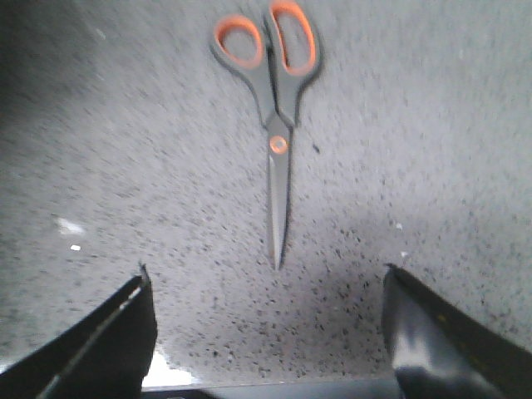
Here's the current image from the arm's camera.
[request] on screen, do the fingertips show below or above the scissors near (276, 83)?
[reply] below
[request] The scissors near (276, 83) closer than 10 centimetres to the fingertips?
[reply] no
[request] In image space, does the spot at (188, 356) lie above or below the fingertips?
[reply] below
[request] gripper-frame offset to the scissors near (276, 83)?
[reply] right 0.7 centimetres, up 4.2 centimetres, forward 18.6 centimetres
